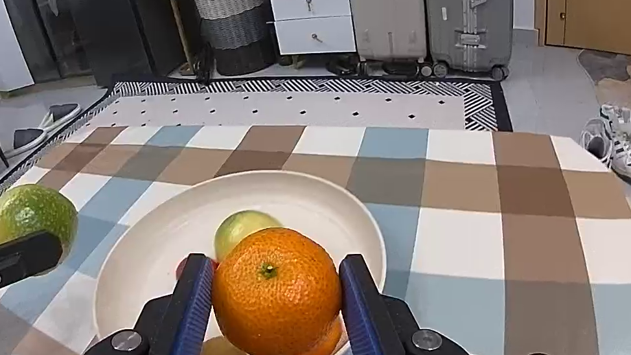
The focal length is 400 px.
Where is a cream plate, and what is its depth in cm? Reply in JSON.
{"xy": [138, 268], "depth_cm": 28.2}
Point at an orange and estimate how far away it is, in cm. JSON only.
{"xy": [275, 286], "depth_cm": 10.0}
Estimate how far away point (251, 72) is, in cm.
189.1
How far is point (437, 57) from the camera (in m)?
1.488
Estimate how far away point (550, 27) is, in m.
1.641
